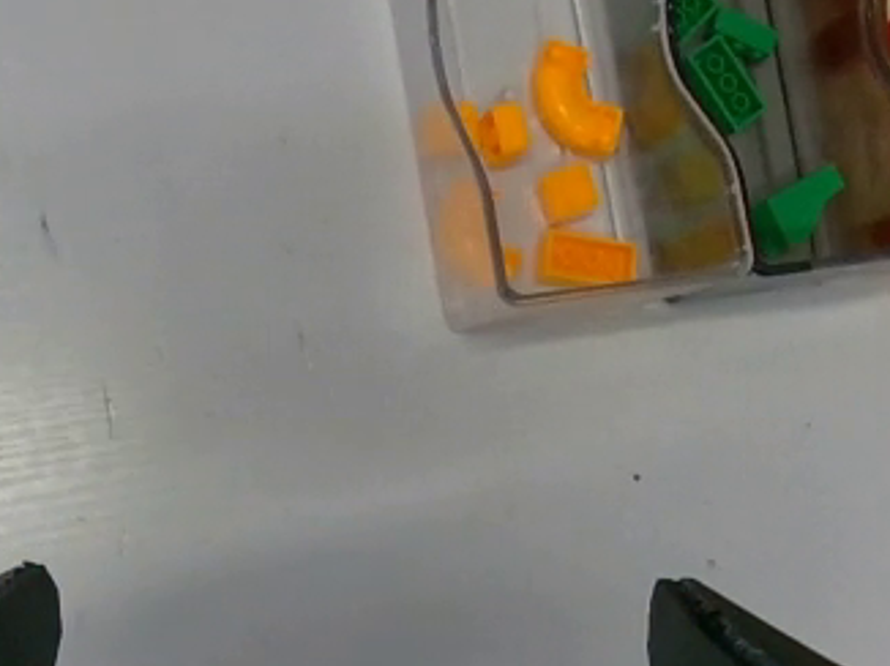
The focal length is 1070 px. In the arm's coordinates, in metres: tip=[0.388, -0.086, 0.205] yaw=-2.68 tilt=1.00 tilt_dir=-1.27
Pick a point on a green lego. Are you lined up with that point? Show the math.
Green lego: at (787, 216)
Going straight down, the gripper lands at: (230, 580)
Gap right in the image ≈ 0.188 m
Gap up in the image ≈ 0.127 m
Image right, in the arm's axes = (cos(yaw), sin(yaw)) = (cos(-2.68), sin(-2.68)) = (-0.895, -0.445)
Image up, in the arm's axes = (-sin(yaw), cos(yaw)) = (0.445, -0.895)
Move = gap right × image right + gap up × image up = 0.188 × (-0.895, -0.445) + 0.127 × (0.445, -0.895) = (-0.112, -0.197) m
Target = tip + move = (0.388, -0.086) + (-0.112, -0.197) = (0.276, -0.283) m
Length of the move = √((-0.112)² + (-0.197)²) = 0.227 m
Lined up (within 0.02 m)? 0.227 ≥ 0.02, so no
